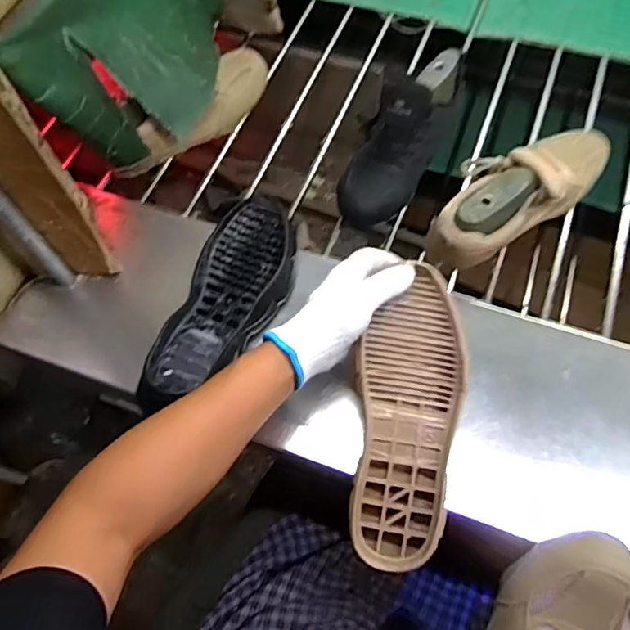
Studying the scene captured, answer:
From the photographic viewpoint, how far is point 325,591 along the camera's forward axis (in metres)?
0.62

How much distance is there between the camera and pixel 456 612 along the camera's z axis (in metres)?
0.61

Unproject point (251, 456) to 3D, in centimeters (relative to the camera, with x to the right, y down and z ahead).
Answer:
(-14.6, 32.6, 123.0)

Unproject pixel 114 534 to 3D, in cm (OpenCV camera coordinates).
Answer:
(-14.4, 15.7, 38.4)

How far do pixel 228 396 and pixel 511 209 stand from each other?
0.39 metres

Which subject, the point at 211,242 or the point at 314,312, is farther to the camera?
the point at 211,242

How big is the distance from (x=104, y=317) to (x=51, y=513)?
1.088 ft

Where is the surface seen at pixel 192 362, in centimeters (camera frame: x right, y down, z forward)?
(-13.2, 5.1, 57.6)

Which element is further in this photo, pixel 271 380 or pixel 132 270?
pixel 132 270

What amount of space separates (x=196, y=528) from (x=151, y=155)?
0.81 meters

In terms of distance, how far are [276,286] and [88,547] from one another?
12.90 inches

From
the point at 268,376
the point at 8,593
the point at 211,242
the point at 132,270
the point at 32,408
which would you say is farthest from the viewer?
the point at 32,408

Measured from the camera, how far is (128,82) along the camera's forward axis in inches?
26.22

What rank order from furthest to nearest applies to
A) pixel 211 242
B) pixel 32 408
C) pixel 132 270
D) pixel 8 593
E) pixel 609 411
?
pixel 32 408 → pixel 132 270 → pixel 211 242 → pixel 609 411 → pixel 8 593

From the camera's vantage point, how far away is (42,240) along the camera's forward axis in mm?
589

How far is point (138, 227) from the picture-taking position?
27.57 inches

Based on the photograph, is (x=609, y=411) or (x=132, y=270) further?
(x=132, y=270)

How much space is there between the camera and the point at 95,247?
602mm

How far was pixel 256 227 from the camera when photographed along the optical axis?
2.172 feet

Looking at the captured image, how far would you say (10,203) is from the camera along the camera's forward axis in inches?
21.06

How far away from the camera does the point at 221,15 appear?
0.85 metres

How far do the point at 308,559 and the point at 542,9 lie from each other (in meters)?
0.93

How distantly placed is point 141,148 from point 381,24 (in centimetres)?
46.7
